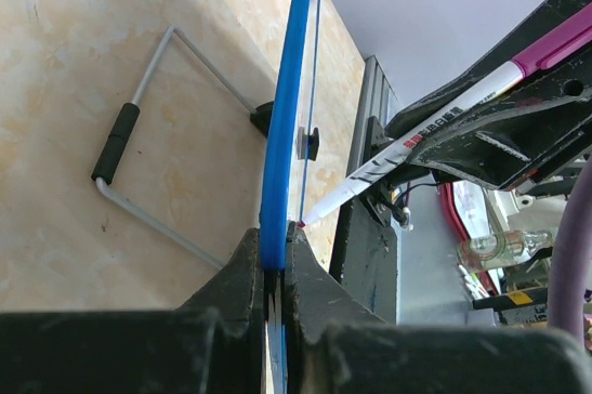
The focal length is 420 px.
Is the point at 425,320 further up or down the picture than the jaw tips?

Down.

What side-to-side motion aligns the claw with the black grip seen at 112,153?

3.5 in left.

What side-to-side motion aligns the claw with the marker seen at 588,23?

5.4 in right.

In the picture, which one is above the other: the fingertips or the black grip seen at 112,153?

The black grip seen at 112,153.

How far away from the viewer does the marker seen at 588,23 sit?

7.2 in.

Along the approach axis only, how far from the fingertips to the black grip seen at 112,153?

3.0 in.

